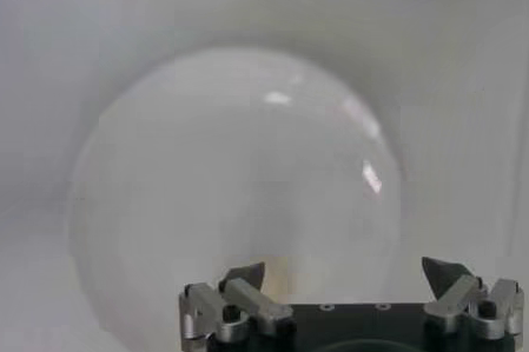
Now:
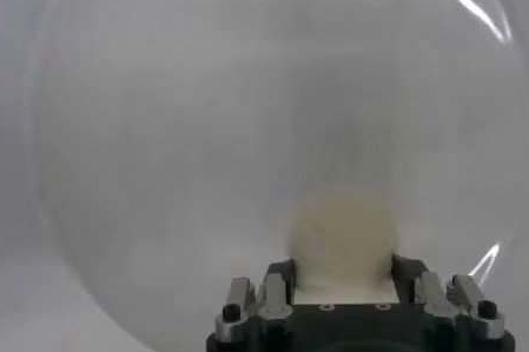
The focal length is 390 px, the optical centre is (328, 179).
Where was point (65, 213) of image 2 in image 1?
[81, 239]
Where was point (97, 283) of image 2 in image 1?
[90, 289]
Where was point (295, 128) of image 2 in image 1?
[245, 206]
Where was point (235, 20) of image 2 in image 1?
[220, 132]
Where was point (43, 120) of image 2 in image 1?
[83, 177]
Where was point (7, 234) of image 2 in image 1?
[32, 245]
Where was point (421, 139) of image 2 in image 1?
[327, 226]
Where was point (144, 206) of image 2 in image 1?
[133, 242]
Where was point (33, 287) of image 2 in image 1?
[40, 285]
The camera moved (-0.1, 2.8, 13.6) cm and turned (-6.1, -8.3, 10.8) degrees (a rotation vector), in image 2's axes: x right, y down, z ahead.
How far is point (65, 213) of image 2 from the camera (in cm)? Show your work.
In image 1: (81, 239)
Lens distortion: small
With the camera's turn undone = (81, 239) rotated by (6.1, 8.3, -10.8) degrees = (167, 230)
Parallax in x = 167 - 65 = 102 px
Pixels from centre = 167 - 328 = -161 px
Depth = (focal length * move right - pixels from centre * move ahead) / parallax = (390 * (-0.1) - (-161) * 13.6) / 102 = (-39 - (-2189.6)) / 102 = 2150.6 / 102 = 21.1 cm
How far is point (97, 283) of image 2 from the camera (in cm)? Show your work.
In image 1: (90, 289)
Lens distortion: small
With the camera's turn undone = (90, 289) rotated by (6.1, 8.3, -10.8) degrees = (185, 273)
Parallax in x = 185 - 97 = 88 px
Pixels from centre = 185 - 328 = -143 px
Depth = (focal length * move right - pixels from centre * move ahead) / parallax = (390 * (-0.1) - (-143) * 13.6) / 88 = (-39 - (-1944.8)) / 88 = 1905.8 / 88 = 21.7 cm
